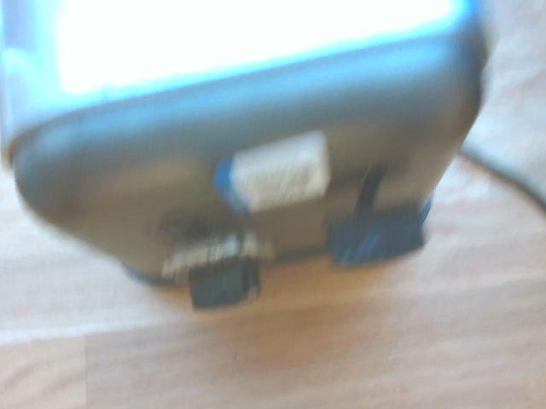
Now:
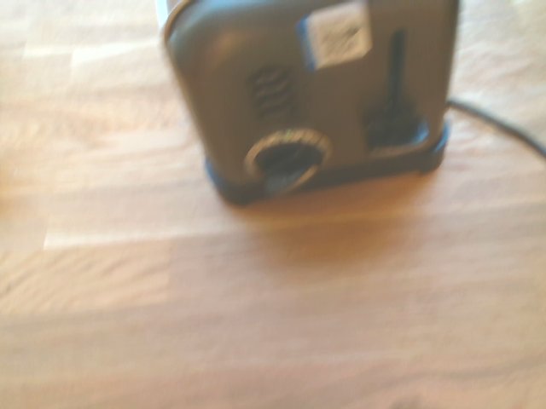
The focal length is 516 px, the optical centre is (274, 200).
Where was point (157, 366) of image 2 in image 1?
out of view
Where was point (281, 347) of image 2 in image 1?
out of view
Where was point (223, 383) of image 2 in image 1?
out of view
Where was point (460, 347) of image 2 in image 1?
out of view
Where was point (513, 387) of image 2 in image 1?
out of view
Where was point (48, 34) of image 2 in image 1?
out of view
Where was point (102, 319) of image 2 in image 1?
out of view
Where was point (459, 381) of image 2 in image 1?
out of view
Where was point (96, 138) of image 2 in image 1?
out of view
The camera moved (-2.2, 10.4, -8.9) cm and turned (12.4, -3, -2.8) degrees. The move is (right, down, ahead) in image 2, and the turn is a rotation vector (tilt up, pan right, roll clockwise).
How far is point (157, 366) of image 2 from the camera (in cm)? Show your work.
In image 1: out of view, so can't triangulate
Estimated depth ≈ 32.3 cm
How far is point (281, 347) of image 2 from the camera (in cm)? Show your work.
In image 1: out of view, so can't triangulate
Estimated depth ≈ 32.0 cm
